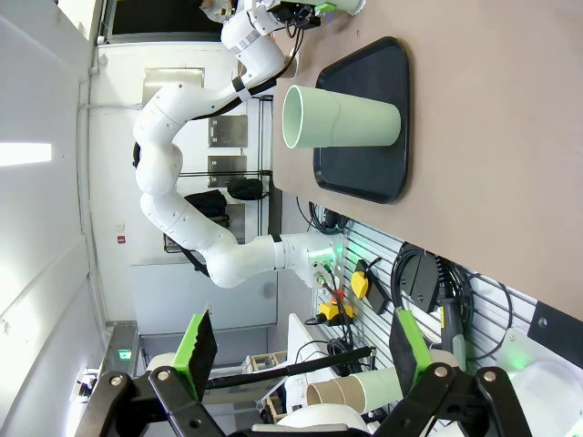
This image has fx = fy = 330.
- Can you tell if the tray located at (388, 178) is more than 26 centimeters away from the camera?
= Yes
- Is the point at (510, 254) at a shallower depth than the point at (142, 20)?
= Yes
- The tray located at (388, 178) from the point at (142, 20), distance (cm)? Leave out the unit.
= 480.8
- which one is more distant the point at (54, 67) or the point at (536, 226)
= point at (54, 67)
